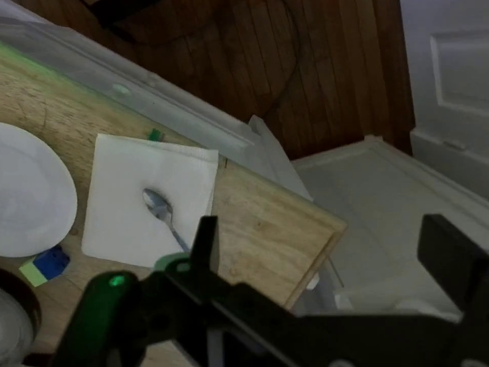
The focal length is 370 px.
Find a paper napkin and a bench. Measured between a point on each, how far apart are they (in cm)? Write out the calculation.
Paper napkin: at (124, 198), depth ≈ 46.9 cm
Bench: at (267, 219), depth ≈ 49.8 cm
Difference across the image ≈ 18.3 cm
Depth difference = 49.8 - 46.9 = 2.9 cm
Distance = √(difference across the image² + depth difference²) = √(18.3² + 2.9²) = 18.5 cm
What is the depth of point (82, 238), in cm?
48.7
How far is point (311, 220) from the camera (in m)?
0.502
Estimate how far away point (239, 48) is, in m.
1.358
